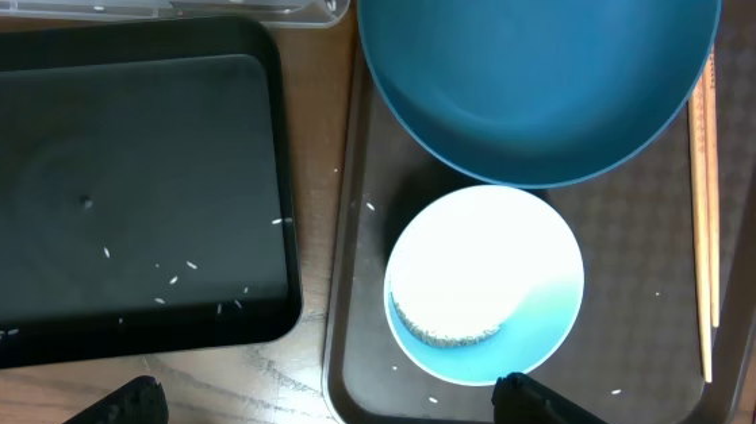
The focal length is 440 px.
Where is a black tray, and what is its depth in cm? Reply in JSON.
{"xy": [89, 137], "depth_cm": 27.8}
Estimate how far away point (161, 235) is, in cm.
28.9
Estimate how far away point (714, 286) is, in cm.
30.8
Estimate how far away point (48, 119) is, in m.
0.28
